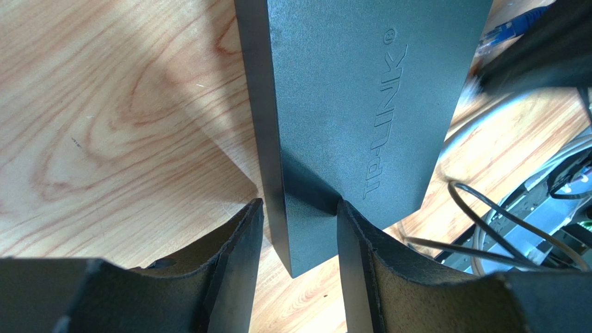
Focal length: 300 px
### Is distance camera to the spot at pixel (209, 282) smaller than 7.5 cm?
yes

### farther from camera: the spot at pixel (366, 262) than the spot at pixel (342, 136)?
no

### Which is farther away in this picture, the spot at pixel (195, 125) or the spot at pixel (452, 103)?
spot at pixel (452, 103)

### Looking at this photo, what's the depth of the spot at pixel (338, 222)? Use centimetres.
13.3

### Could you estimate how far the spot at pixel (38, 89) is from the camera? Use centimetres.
8.2

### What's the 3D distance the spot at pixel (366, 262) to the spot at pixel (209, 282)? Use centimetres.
4.0

